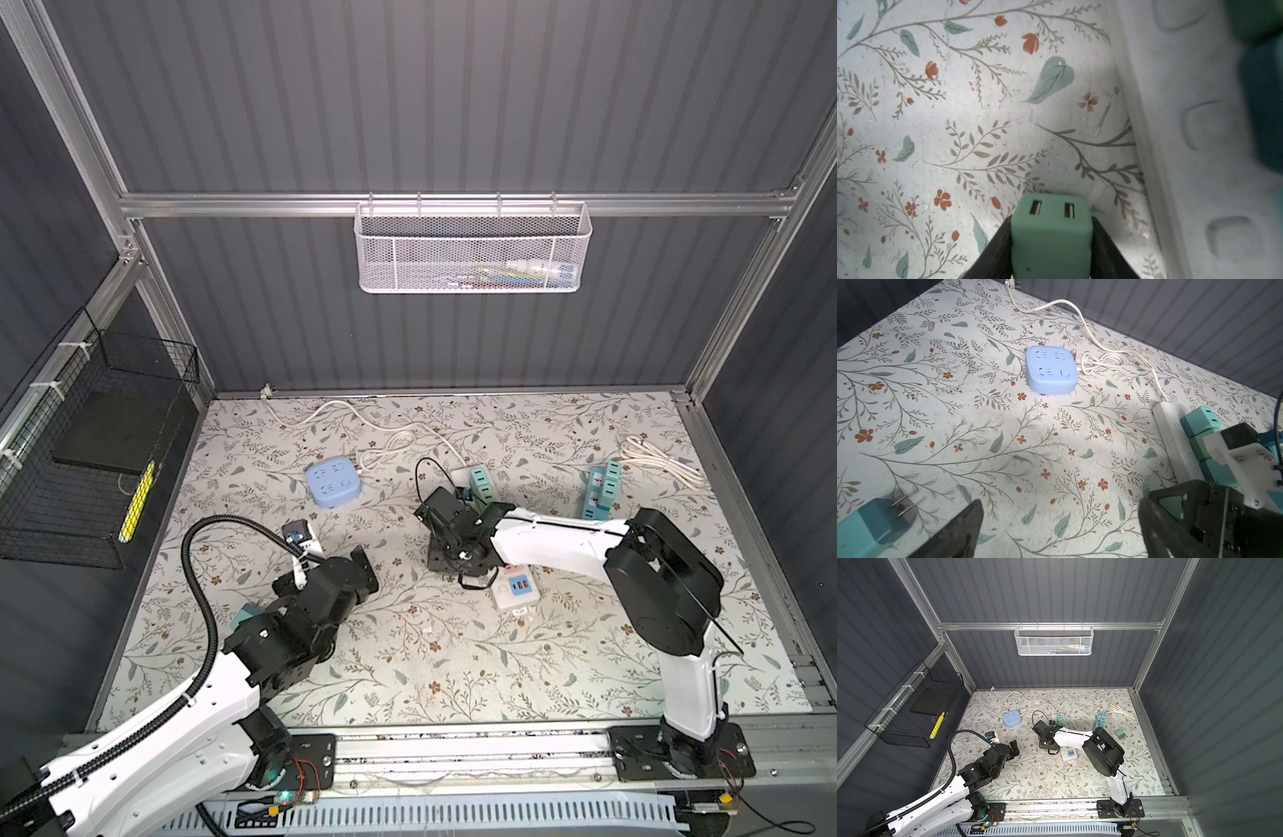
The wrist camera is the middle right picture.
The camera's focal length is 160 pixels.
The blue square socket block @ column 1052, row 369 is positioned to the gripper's left.
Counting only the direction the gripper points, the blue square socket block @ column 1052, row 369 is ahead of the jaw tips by 0.243 metres.
